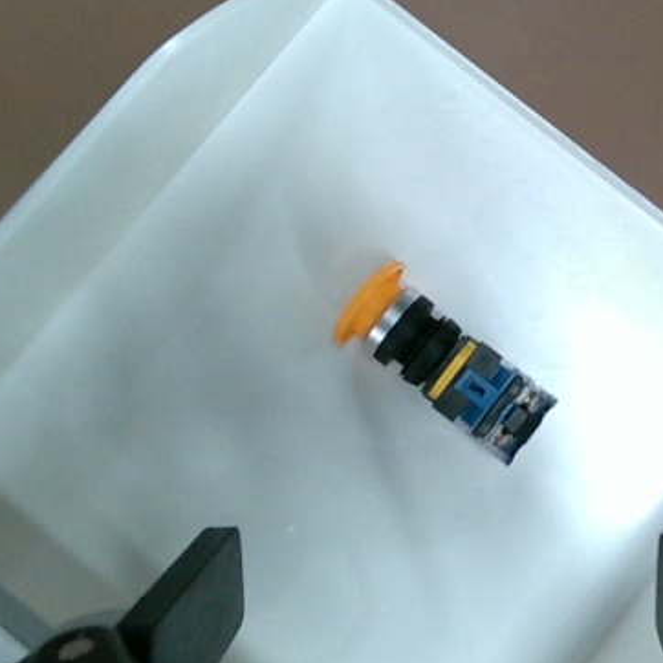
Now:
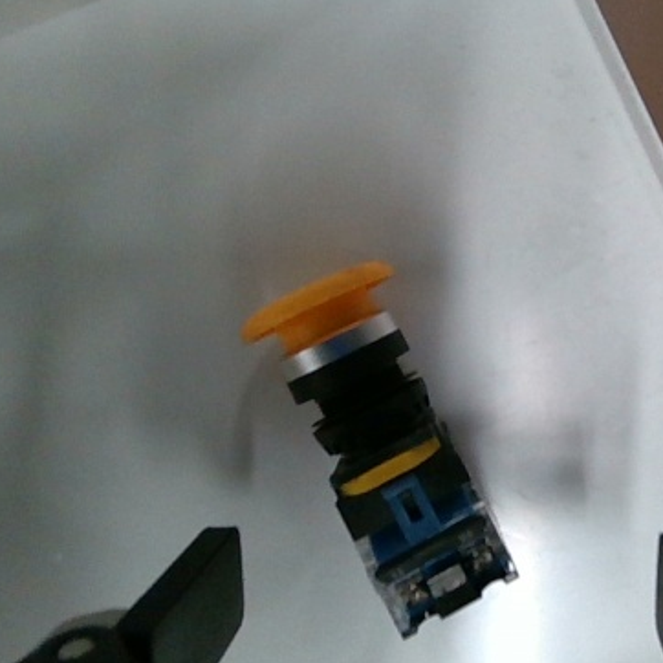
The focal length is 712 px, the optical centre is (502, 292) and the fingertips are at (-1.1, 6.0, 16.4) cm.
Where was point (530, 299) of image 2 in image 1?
[498, 243]
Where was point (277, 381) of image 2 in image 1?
[368, 358]
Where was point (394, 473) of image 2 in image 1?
[455, 371]
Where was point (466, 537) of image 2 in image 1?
[516, 391]
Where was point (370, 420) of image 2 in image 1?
[429, 352]
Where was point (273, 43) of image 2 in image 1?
[270, 165]
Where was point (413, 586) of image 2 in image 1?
[499, 434]
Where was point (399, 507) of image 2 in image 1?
[468, 391]
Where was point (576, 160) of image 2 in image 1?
[485, 145]
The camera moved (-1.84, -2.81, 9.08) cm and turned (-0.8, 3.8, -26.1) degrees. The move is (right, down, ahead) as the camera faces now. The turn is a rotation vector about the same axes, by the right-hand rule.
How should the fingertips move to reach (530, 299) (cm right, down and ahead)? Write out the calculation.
In image 1: (498, 243)
Lens distortion: small
Without the rotation = (498, 243) rotated by (0.8, -3.8, 26.1) degrees = (477, 226)
Shift in y = 226 - 299 = -73 px
Pixels from centre = 226 - 292 = -66 px
Depth = (focal length * move down - pixels from centre * move ahead) / shift = (712 * (-2.81) - (-66) * 9.08) / (-73) = (-2000.72 - (-599.28)) / (-73) = -1401.44 / (-73) = 19.2 cm
Right of the camera = (x - centre x) * depth / focal length = (530 - 502) * 19.2 / 712 = 0.8 cm
Down from the camera = (y - centre y) * depth / focal length = (299 - 292) * 19.2 / 712 = 0.2 cm
From the fingertips = (right, down, depth) - fingertips = (0.8, 0.2, 19.2) - (-1.1, 6.0, 16.4) = (1.9, -5.8, 2.8) cm
Between the fingers? no
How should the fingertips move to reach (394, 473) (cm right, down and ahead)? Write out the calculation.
In image 1: (455, 371)
Lens distortion: small
Without the rotation = (455, 371) rotated by (0.8, -3.8, 26.1) degrees = (381, 322)
Shift in y = 322 - 473 = -151 px
Pixels from centre = 322 - 292 = 30 px
Depth = (focal length * move down - pixels from centre * move ahead) / shift = (712 * (-2.81) - 30 * 9.08) / (-151) = (-2000.72 - 272.4) / (-151) = -2273.12 / (-151) = 15.1 cm
Right of the camera = (x - centre x) * depth / focal length = (394 - 502) * 15.1 / 712 = -2.3 cm
Down from the camera = (y - centre y) * depth / focal length = (473 - 292) * 15.1 / 712 = 3.8 cm
From the fingertips = (right, down, depth) - fingertips = (-2.3, 3.8, 15.1) - (-1.1, 6.0, 16.4) = (-1.2, -2.2, -1.3) cm
Between the fingers? no
